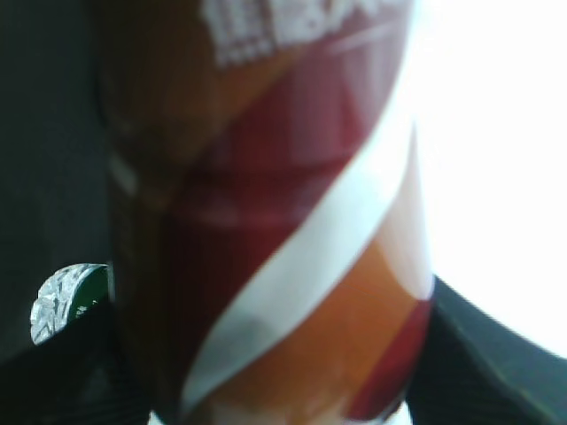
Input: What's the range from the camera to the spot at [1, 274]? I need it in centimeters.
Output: approx. 17.7 centimeters
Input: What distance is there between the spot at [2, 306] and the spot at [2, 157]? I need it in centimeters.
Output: approx. 6.1 centimeters
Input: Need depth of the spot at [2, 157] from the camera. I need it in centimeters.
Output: approx. 17.4 centimeters
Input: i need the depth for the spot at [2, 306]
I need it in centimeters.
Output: approx. 17.8 centimeters
